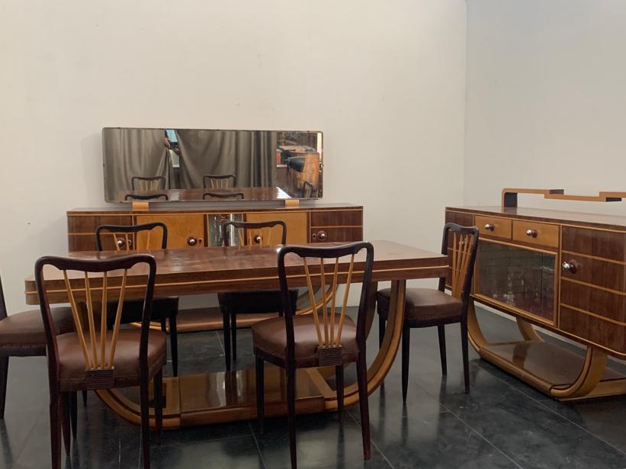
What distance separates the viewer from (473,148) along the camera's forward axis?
5328mm

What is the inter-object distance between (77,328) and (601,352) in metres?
2.39

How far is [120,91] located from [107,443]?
2.97m

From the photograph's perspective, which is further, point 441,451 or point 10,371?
point 10,371

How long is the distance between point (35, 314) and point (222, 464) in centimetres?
122

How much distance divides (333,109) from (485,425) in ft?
10.3

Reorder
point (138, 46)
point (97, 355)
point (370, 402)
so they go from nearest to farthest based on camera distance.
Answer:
point (97, 355) → point (370, 402) → point (138, 46)

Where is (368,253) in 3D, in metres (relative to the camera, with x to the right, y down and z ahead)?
(0.23, 0.08, 2.46)

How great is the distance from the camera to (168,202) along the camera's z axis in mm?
4806

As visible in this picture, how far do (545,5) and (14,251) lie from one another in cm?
440

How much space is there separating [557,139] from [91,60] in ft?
11.7

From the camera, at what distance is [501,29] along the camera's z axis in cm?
481

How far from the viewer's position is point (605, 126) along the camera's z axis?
146 inches

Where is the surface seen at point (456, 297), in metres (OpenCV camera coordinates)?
(0.82, 0.36, 3.38)

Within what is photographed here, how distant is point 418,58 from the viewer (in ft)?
17.4

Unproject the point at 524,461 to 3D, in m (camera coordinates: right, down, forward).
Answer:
(0.89, 0.96, 2.47)

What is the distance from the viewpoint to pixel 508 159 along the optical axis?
4780 mm

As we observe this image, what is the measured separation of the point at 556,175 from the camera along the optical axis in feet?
13.7

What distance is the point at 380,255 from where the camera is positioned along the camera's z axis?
118 inches

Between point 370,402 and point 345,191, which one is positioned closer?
point 370,402

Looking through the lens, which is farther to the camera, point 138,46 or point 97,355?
point 138,46

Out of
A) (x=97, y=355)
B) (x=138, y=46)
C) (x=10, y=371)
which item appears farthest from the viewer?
(x=138, y=46)

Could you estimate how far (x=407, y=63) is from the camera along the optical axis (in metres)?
5.29
